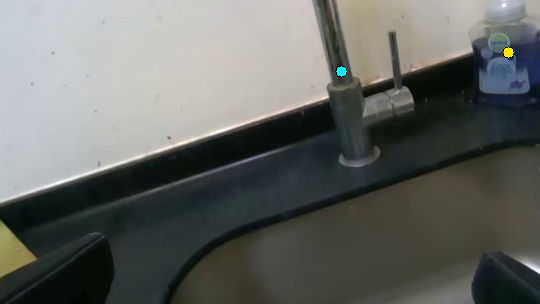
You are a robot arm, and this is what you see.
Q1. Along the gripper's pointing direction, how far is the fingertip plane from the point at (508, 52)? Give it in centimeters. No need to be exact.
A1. Close to 34 cm.

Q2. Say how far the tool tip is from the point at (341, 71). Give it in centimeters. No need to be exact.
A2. The fingertips are 30 cm from the point at (341, 71).

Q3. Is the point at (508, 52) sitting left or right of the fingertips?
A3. Right for the point at (508, 52).

